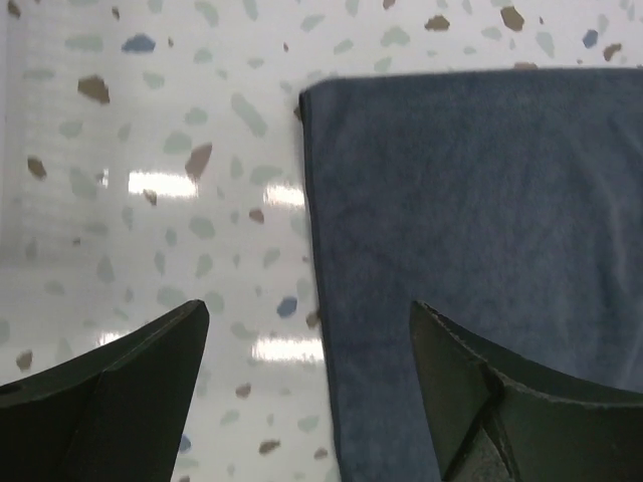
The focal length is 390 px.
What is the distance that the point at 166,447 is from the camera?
0.11 metres

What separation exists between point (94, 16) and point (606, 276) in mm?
414

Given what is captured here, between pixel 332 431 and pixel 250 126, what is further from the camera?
pixel 332 431

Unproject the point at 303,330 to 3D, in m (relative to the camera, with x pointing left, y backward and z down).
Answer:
(0.017, -0.272, 0.060)

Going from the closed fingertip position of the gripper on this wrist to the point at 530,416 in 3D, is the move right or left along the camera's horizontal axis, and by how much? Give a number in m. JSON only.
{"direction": "right", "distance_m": 0.040}

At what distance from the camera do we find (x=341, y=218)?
0.27 m

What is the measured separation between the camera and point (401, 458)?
0.28 m

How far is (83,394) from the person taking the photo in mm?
71

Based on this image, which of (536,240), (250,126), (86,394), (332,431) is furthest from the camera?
(536,240)

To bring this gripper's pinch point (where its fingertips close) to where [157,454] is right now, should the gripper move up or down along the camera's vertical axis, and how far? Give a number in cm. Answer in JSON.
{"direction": "down", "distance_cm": 3.1}

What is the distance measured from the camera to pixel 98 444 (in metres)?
0.08

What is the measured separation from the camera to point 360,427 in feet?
0.92

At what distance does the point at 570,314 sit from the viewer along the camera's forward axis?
312mm

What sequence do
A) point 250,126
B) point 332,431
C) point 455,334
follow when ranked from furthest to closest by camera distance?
point 332,431 > point 250,126 > point 455,334

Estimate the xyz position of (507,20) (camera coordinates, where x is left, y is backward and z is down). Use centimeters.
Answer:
(-13.5, -29.0, -16.7)

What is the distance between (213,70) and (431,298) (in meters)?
0.22

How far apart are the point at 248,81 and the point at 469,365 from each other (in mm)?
230

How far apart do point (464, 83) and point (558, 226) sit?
0.13m

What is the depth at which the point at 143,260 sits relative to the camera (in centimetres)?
24.7

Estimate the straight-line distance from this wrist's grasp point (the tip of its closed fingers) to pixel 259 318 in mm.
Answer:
125

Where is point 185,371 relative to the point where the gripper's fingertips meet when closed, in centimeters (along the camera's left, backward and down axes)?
(3.7, 2.6, 1.5)

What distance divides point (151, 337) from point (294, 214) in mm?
171

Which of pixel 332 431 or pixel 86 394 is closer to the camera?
pixel 86 394

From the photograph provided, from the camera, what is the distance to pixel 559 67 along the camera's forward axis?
300mm

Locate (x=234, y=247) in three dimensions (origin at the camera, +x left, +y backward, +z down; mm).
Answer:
(62, -259, 2)

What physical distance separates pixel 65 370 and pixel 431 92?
27.1cm
